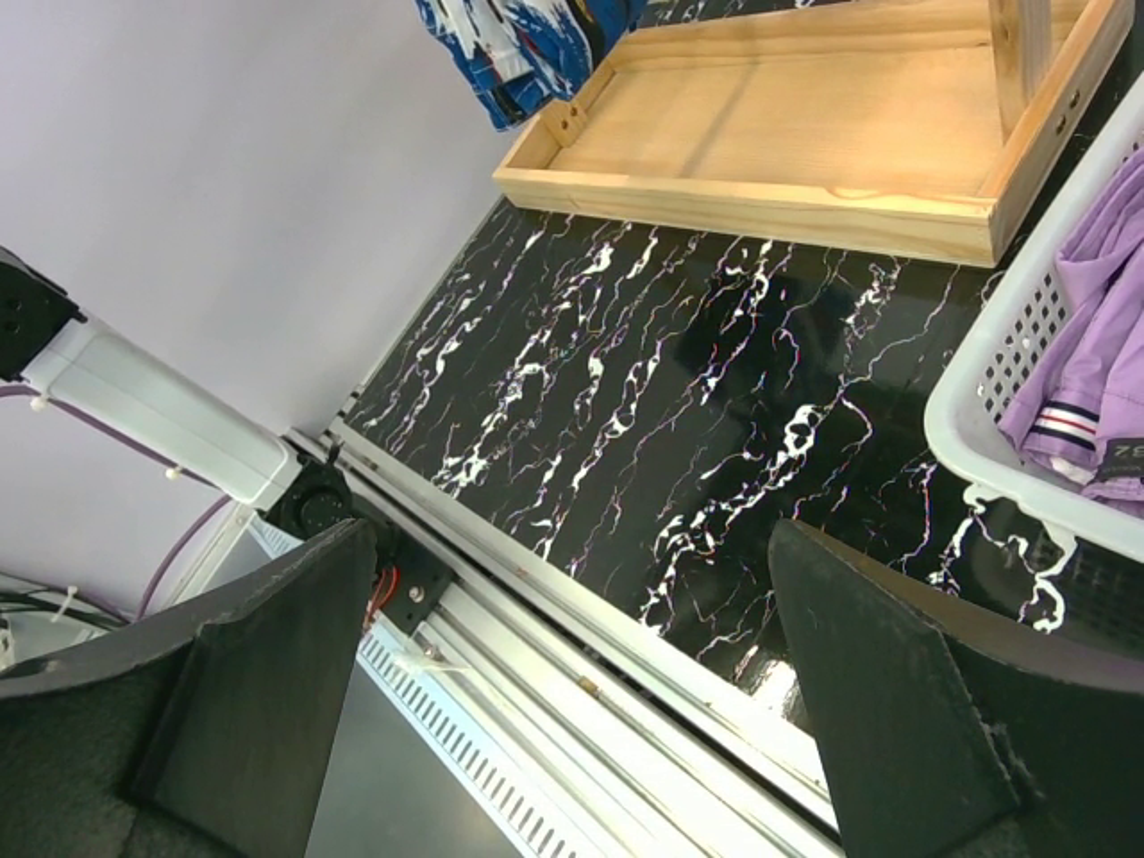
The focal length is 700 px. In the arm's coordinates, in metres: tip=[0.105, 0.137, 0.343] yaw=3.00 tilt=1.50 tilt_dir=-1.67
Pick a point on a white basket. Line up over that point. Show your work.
White basket: at (1023, 317)
Where the gripper would land: (893, 767)
Gap right in the image ~ 0.133 m
Gap up in the image ~ 0.191 m
Image right, in the arm's axes = (cos(yaw), sin(yaw)) = (cos(3.00), sin(3.00)) = (-0.990, 0.141)
Image up, in the arm's axes = (-sin(yaw), cos(yaw)) = (-0.141, -0.990)
Move = gap right * image right + gap up * image up = 0.133 * (-0.990, 0.141) + 0.191 * (-0.141, -0.990) = (-0.159, -0.170) m
New position = tip + move = (0.105, 0.137) + (-0.159, -0.170) = (-0.054, -0.033) m
Length of the move = sqrt((-0.159)**2 + (-0.170)**2) = 0.233 m
Lined up already (within 0.02 m)? 0.233 >= 0.02, so no
